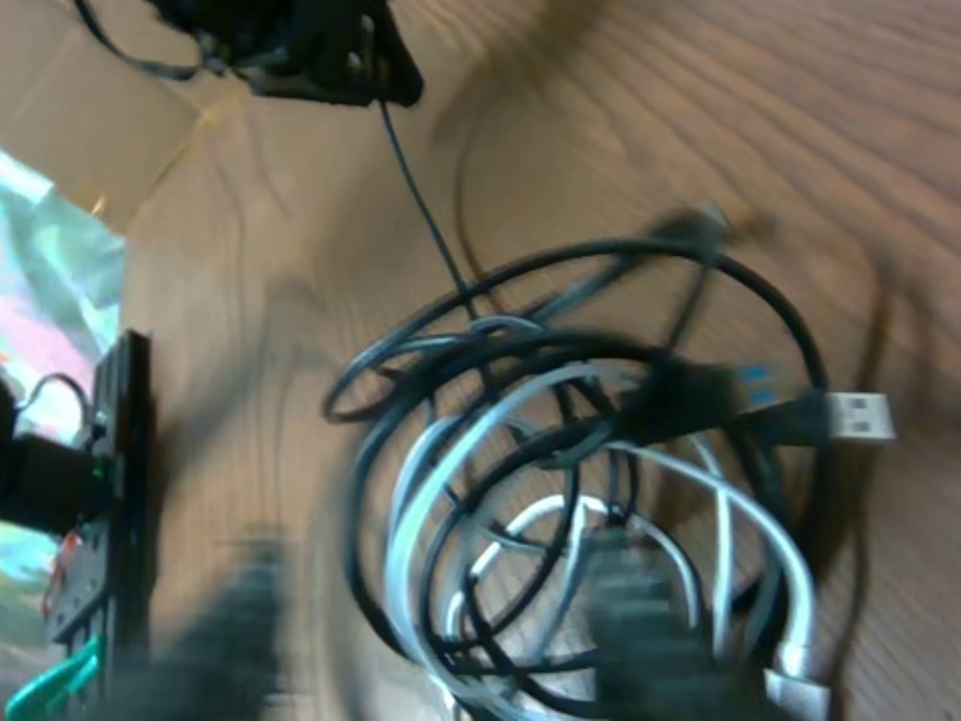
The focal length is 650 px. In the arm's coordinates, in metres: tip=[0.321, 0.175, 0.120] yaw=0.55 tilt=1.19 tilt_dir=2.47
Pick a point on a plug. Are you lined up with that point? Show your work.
Plug: at (795, 693)
Going straight down, the gripper lands at: (736, 703)
Error right in the picture ≈ 0.016 m
Error up in the picture ≈ 0.000 m
Picture right, in the arm's axes = (cos(yaw), sin(yaw)) = (cos(0.55), sin(0.55)) = (0.853, 0.523)
Picture up, in the arm's axes = (-sin(yaw), cos(yaw)) = (-0.523, 0.853)
Move = error right * picture right + error up * picture up = 0.016 * (0.853, 0.523) + 0.000 * (-0.523, 0.853) = (0.014, 0.008) m
Target = tip + move = (0.321, 0.175) + (0.014, 0.008) = (0.335, 0.183) m
Length of the move = sqrt(0.014^2 + 0.008^2) = 0.016 m
Lined up (within 0.02 m)? 0.016 < 0.02, so yes
